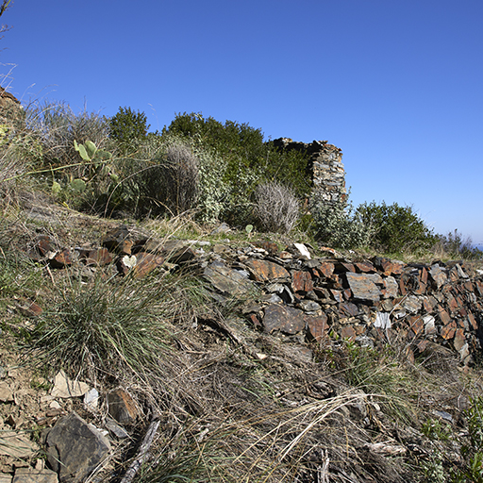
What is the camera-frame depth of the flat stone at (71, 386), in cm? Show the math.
Opposite edges: (51, 389), (89, 389)
Physical span across the view ≈ 20.5 cm
Apparent span = 89 - 51 = 38 px
Focal length ≈ 390 px
Distance = focal length × physical span / apparent span = 390 × 20.5 / 38 = 210.4 cm
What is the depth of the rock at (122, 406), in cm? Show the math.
Opposite edges: (110, 391), (132, 423)
Physical span across the view ≈ 20.4 cm
Apparent span = √((132 - 110)² + (423 - 391)²) = 39 px
Distance = focal length × physical span / apparent span = 390 × 20.4 / 39 = 204.0 cm
